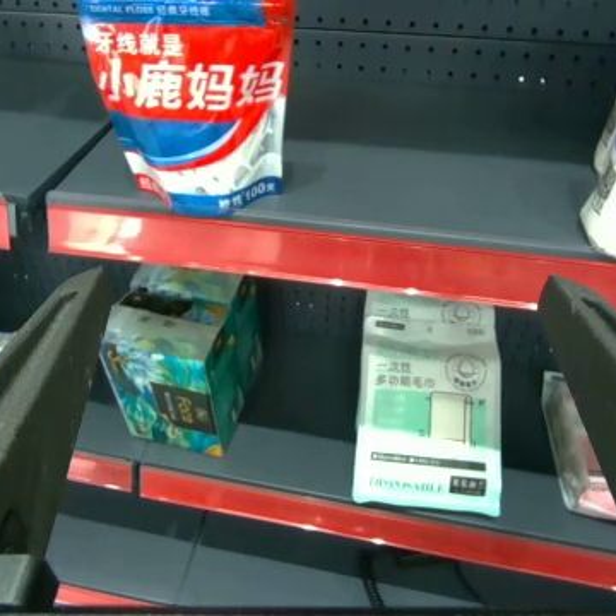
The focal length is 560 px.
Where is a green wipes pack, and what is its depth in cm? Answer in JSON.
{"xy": [430, 370], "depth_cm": 67.4}
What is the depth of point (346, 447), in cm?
70.7
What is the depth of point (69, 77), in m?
0.597
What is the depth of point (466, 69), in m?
0.572
